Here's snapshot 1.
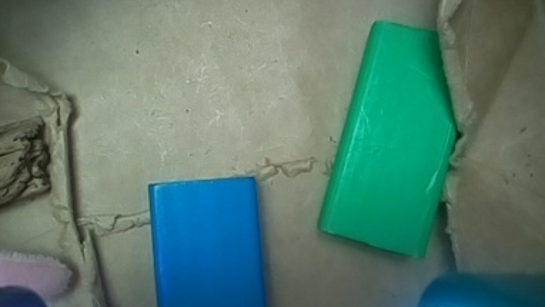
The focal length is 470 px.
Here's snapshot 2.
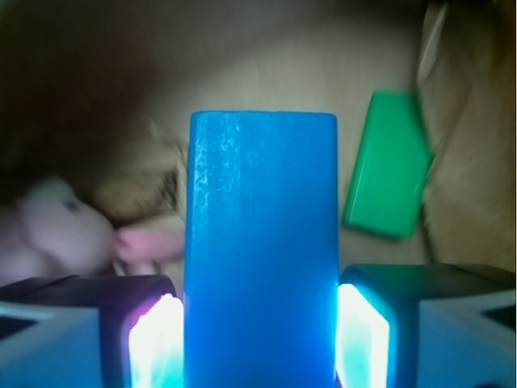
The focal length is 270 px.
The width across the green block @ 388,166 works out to 2.8 cm.
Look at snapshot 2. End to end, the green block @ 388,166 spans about 6.3 cm.
